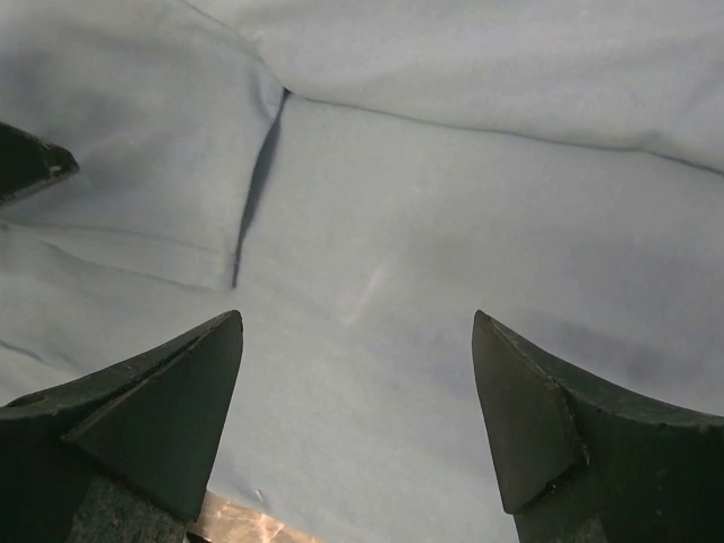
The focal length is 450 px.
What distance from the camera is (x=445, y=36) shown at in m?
0.21

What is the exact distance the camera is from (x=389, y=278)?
23.4 centimetres

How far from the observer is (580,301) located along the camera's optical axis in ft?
0.69

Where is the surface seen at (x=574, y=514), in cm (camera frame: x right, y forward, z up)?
(3.4, 7.4, -4.1)

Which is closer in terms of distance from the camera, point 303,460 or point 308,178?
point 308,178

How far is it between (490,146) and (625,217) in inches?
2.73

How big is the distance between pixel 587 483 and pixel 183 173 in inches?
9.81

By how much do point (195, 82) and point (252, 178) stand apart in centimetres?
6.2

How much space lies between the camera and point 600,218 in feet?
0.67

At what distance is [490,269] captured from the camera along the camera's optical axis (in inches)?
8.66

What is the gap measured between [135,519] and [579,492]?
0.08 m

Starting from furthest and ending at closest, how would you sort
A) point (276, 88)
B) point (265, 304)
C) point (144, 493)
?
point (265, 304), point (276, 88), point (144, 493)

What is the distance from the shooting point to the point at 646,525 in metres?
0.06

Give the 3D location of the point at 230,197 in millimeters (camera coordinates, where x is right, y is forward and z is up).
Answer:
(-79, 249, 40)

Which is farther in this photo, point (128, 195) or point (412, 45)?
point (128, 195)

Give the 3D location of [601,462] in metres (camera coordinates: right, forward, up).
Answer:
(0.034, 0.065, -0.028)

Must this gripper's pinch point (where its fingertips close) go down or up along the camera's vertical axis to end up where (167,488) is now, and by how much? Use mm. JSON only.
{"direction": "down", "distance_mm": 29}

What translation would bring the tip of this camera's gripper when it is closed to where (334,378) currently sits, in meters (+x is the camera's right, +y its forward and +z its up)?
(-0.016, 0.102, -0.043)

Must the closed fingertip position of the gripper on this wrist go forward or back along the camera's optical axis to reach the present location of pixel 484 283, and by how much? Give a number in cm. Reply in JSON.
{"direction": "forward", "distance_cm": 7.3}

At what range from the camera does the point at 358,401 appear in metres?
0.25

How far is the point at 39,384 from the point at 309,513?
212 millimetres

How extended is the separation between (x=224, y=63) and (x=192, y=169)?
6.0cm

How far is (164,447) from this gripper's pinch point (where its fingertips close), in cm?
7.0

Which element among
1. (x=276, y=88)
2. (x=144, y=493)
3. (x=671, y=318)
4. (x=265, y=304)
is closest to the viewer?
(x=144, y=493)

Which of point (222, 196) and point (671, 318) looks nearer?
point (671, 318)

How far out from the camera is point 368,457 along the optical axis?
10.00 inches

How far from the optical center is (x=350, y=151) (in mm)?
227
